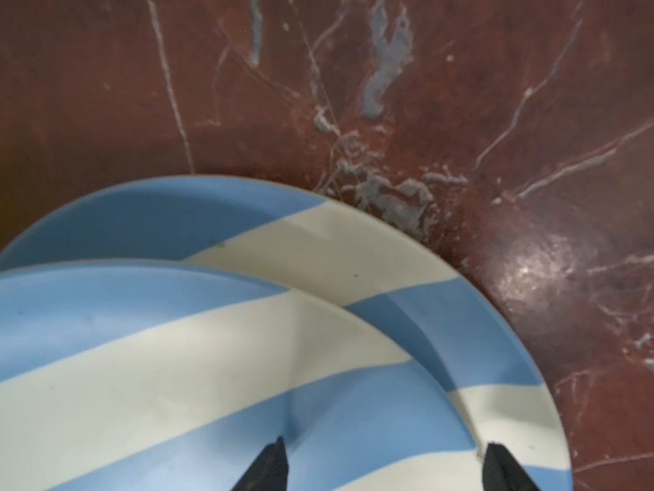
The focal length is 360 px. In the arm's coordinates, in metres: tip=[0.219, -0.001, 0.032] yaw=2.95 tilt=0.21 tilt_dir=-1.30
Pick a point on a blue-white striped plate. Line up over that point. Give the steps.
Blue-white striped plate: at (274, 233)
Going straight down, the gripper lands at: (380, 435)
Gap right in the image ≈ -0.029 m
Gap up in the image ≈ 0.054 m
Image right, in the arm's axes = (cos(yaw), sin(yaw)) = (cos(2.95), sin(2.95)) = (-0.982, 0.190)
Image up, in the arm's axes = (-sin(yaw), cos(yaw)) = (-0.190, -0.982)
Move = gap right · image right + gap up · image up = -0.029 · (-0.982, 0.190) + 0.054 · (-0.190, -0.982) = (0.018, -0.059) m
Target = tip + move = (0.219, -0.001) + (0.018, -0.059) = (0.237, -0.060) m
Distance to move = √(0.018² + (-0.059)²) = 0.062 m
Already lined up (within 0.02 m)? 0.062 ≥ 0.02, so no
